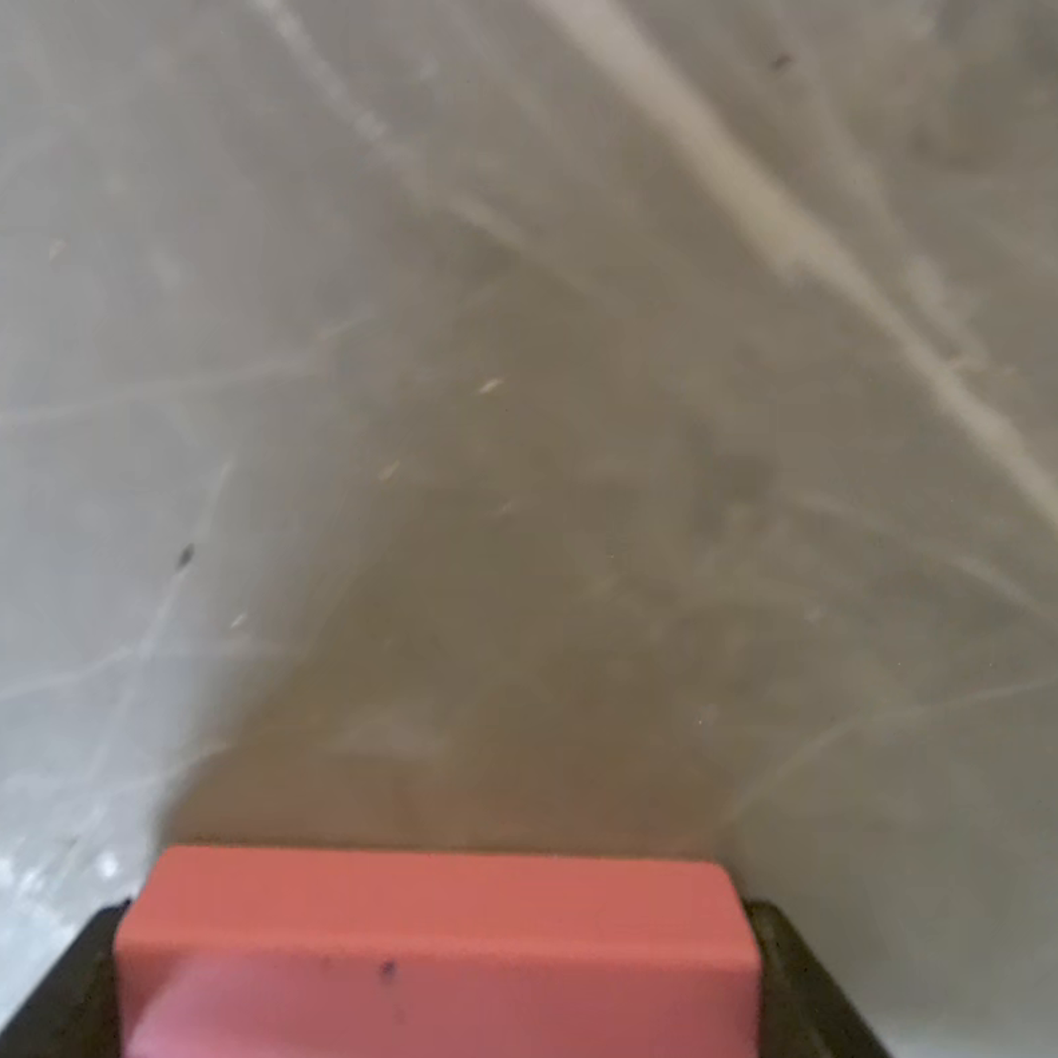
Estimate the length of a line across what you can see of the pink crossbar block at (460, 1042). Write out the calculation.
Real size ≈ 5.6 cm
Edge pixels: (123, 1032), (756, 1052)
Apparent size = √((756 - 123)² + (1052 - 1032)²) = 633 px
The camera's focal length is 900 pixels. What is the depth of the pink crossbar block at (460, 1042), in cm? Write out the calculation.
Depth = focal length × real size / apparent size = 900 × 5.6 / 633 = 8.0 cm
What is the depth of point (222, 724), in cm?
9.8
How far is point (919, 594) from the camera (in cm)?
9.2
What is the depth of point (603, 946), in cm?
8.0
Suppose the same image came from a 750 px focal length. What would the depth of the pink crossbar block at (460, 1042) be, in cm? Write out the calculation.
Depth = focal length × real size / apparent size = 750 × 5.6 / 633 = 6.6 cm
